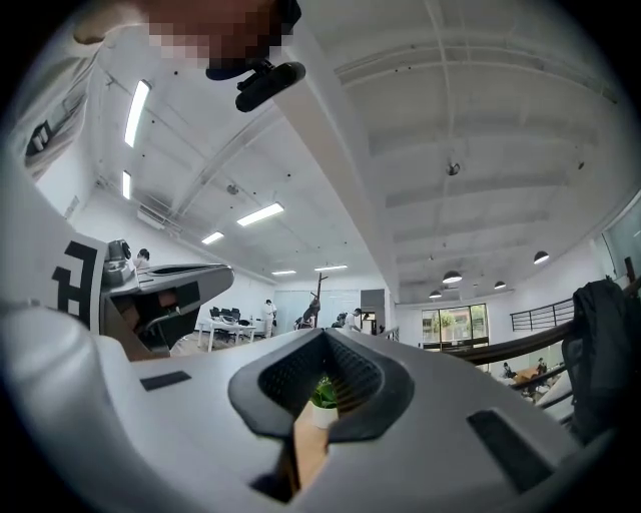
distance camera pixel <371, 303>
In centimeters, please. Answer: Looks like 504.2 centimeters.
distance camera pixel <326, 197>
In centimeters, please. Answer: 313.8 centimeters, roughly.
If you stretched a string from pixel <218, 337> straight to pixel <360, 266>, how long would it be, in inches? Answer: About 212.9 inches.
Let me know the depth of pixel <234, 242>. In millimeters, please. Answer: It's 5465 millimeters away.
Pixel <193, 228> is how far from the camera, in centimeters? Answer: That's 434.1 centimeters.
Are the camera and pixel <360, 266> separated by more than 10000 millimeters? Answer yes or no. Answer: no
